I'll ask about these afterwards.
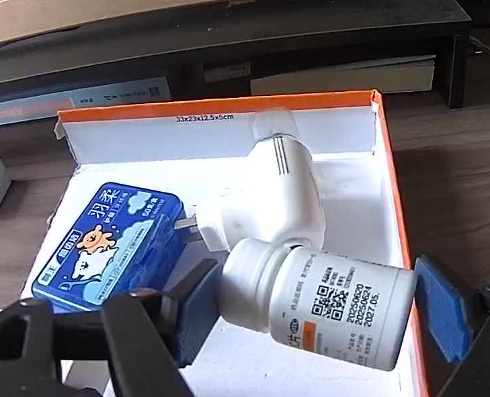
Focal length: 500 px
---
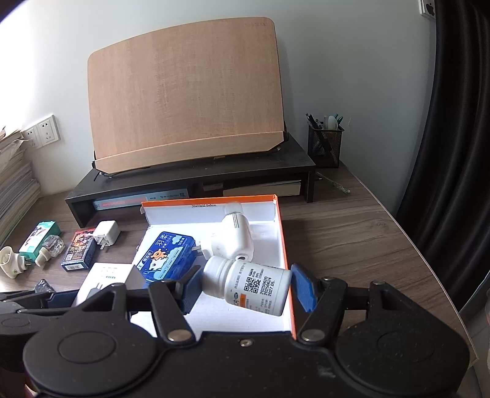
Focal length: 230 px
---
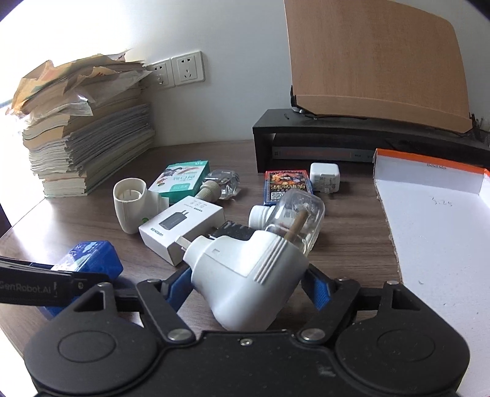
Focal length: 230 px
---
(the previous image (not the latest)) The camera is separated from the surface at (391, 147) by 23.4 inches.
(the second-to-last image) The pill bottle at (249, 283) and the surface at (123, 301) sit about 2.8 inches from each other.
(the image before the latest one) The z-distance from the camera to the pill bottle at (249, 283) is 4.9 inches.
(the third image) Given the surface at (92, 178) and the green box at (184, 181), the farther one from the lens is the surface at (92, 178).
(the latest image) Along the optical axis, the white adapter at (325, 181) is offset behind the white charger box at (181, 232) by 3.1 inches.
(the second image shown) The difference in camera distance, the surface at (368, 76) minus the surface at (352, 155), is -5.4 inches.
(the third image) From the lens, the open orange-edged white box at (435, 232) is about 7.7 inches away.
